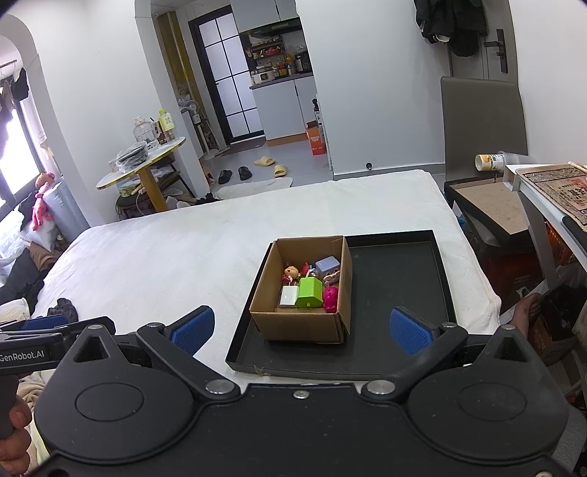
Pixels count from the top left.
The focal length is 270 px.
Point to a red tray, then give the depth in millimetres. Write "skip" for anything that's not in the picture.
skip
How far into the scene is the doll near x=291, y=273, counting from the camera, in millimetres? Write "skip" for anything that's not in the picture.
555 mm
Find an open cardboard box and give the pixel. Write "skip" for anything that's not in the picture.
x=294, y=323
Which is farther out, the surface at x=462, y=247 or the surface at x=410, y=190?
the surface at x=410, y=190
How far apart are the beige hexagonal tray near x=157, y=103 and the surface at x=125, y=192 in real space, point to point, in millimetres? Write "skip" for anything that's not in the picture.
skip
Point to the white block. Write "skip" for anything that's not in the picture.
x=288, y=295
